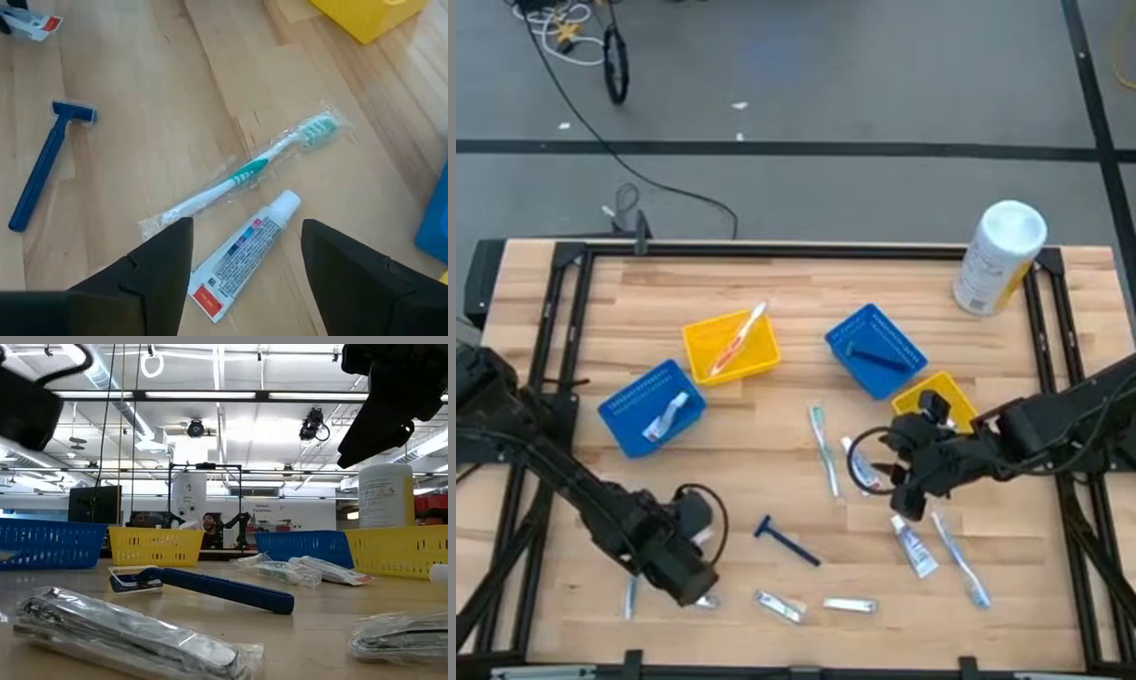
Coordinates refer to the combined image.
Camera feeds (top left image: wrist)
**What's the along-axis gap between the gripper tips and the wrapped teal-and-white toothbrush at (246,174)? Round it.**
about 14cm

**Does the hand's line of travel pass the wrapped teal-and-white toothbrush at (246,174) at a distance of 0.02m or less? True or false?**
false

